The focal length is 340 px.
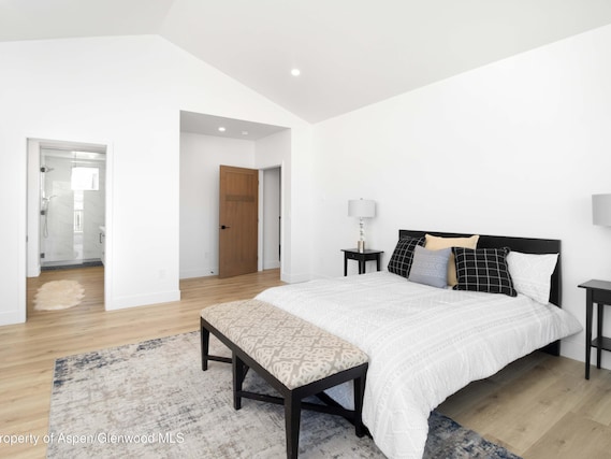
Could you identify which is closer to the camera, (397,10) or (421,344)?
(421,344)

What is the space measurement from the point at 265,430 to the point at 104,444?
0.83m

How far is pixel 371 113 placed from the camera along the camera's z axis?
4.71 meters

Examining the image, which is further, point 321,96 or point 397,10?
point 321,96

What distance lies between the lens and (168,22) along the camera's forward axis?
3897mm

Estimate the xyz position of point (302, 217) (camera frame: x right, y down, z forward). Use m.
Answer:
(-0.06, -0.20, 5.76)

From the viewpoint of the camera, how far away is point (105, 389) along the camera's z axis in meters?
2.22

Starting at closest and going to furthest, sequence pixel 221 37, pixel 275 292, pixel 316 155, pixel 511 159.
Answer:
1. pixel 275 292
2. pixel 511 159
3. pixel 221 37
4. pixel 316 155

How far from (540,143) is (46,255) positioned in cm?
830

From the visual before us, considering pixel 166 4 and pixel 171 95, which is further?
pixel 171 95

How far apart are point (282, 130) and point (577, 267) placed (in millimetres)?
4319

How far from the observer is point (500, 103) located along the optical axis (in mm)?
3332

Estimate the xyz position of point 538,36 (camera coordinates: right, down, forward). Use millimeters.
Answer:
(1955, -1627, 2943)

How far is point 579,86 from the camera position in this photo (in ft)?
9.44

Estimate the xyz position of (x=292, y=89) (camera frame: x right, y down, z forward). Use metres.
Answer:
(-0.19, -1.97, 4.77)

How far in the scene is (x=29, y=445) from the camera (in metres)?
1.67

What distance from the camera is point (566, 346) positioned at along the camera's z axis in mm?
3012

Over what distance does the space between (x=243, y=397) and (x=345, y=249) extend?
3026 millimetres

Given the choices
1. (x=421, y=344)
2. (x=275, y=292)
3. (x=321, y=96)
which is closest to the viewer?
(x=421, y=344)

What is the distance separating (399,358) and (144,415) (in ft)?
4.94

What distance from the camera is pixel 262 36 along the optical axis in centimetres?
377

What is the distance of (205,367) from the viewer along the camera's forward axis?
2.54 m

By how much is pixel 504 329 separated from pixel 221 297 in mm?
3415
